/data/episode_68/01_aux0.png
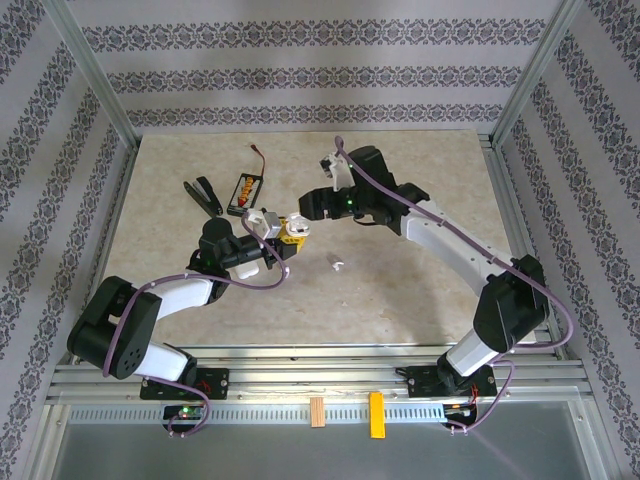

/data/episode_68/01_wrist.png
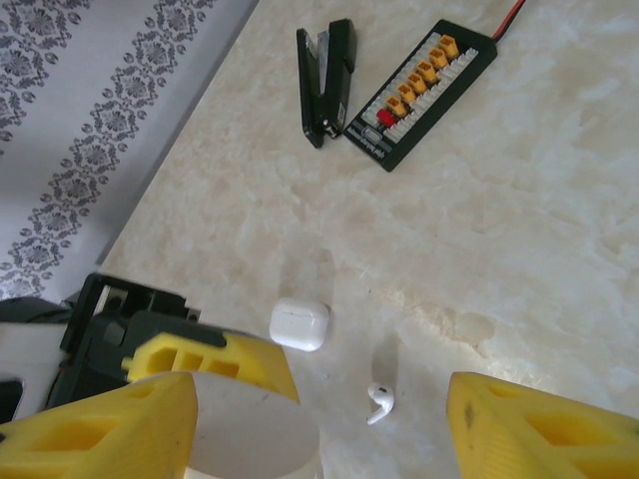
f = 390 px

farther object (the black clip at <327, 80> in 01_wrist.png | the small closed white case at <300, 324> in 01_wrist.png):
the black clip
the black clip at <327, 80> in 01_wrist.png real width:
5.7 cm
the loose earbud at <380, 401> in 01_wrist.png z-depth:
30.0 cm
